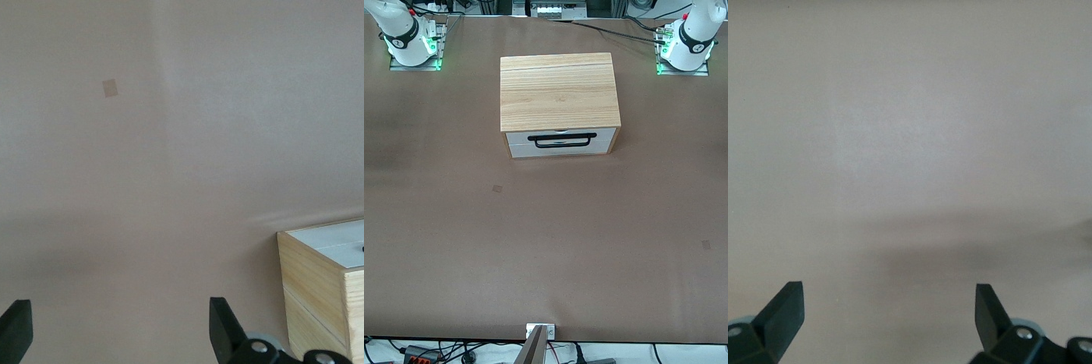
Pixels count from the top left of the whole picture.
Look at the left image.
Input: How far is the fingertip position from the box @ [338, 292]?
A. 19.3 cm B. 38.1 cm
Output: B
